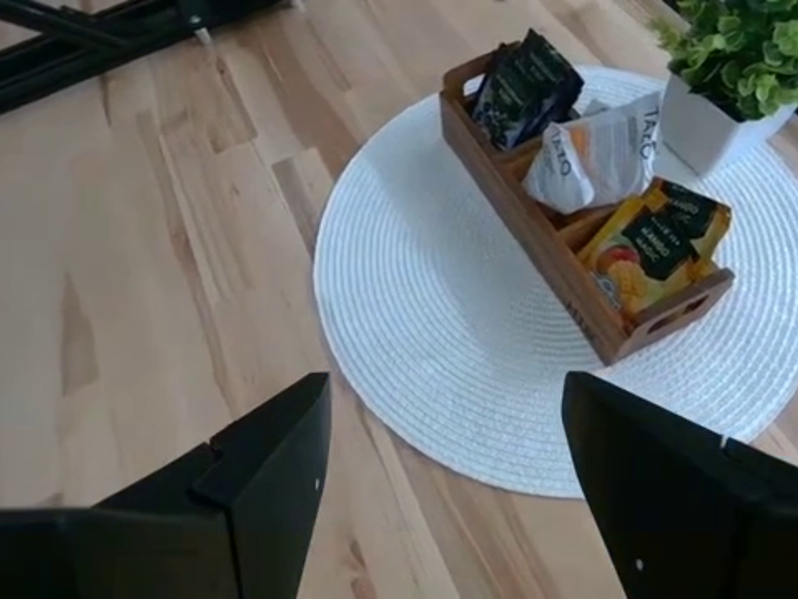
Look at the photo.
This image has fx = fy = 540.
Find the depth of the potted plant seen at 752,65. Depth: 12.8 inches.
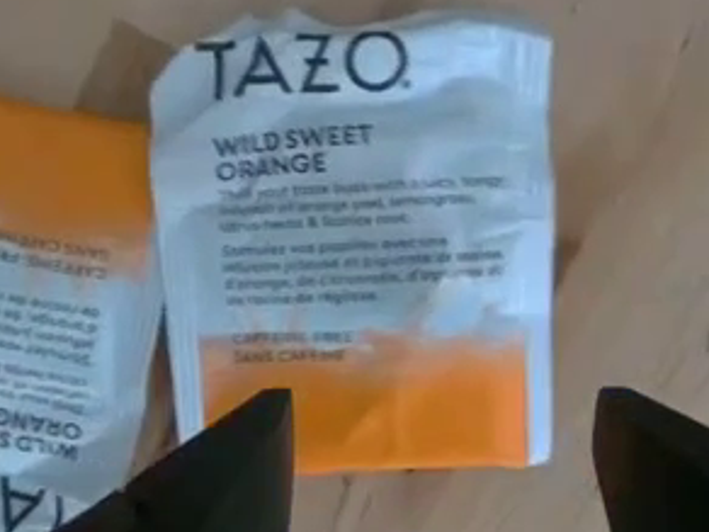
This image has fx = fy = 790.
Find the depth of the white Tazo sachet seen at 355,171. Depth: 5.5 inches.
